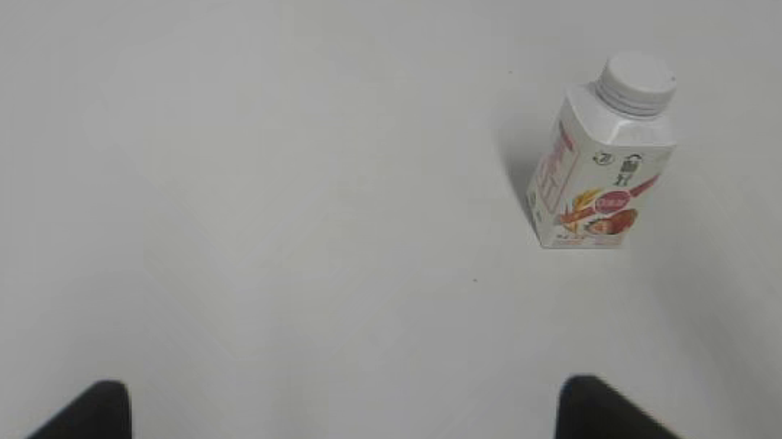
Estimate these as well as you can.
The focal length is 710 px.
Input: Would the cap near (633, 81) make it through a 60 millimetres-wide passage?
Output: yes
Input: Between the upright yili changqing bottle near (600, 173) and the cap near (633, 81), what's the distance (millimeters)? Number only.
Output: 48
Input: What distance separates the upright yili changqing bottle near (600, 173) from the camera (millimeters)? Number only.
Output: 363
